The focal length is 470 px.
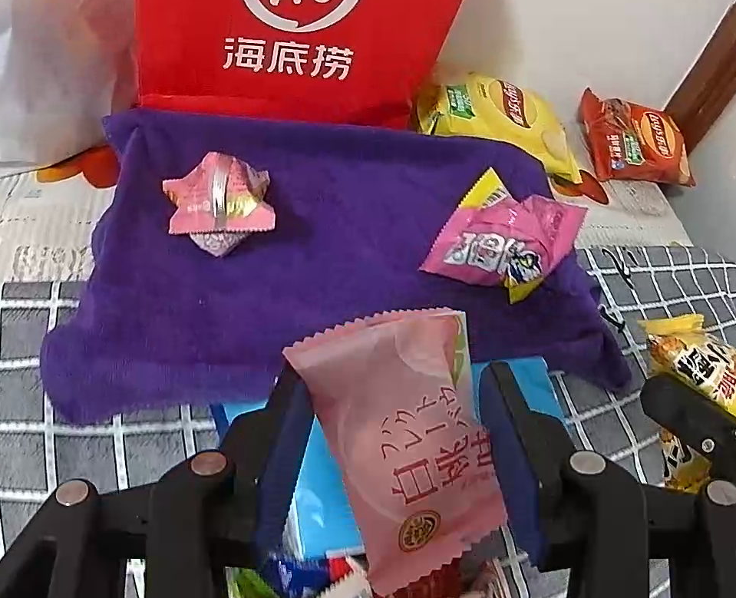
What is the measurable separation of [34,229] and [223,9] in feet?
0.678

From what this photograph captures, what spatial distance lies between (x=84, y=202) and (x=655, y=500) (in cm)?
37.0

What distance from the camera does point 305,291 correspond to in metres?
0.312

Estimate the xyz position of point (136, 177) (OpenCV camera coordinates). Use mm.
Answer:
(-162, -80, 292)

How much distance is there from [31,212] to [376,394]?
31.8 cm

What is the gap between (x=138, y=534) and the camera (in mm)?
66

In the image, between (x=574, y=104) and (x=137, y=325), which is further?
(x=574, y=104)

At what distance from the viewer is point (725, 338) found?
407 millimetres

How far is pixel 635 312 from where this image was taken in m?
0.382

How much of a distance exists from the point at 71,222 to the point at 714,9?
0.765 meters

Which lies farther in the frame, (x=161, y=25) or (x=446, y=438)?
(x=161, y=25)

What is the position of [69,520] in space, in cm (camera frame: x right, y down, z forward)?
(-4.9, 3.7, 6.0)

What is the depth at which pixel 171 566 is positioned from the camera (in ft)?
0.179

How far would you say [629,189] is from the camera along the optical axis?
509 mm

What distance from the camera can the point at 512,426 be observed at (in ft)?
0.289

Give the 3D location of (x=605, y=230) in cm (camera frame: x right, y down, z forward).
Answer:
(24.7, -6.7, 44.4)

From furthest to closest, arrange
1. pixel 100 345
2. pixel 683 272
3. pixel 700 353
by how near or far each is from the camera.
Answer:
1. pixel 683 272
2. pixel 100 345
3. pixel 700 353

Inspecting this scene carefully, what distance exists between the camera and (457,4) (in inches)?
11.13

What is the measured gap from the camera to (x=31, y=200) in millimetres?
289

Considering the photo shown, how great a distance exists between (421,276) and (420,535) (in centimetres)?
24.1

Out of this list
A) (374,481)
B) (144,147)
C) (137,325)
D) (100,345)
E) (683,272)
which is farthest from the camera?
(683,272)

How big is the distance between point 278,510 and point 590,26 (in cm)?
56.9

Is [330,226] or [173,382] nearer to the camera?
[173,382]
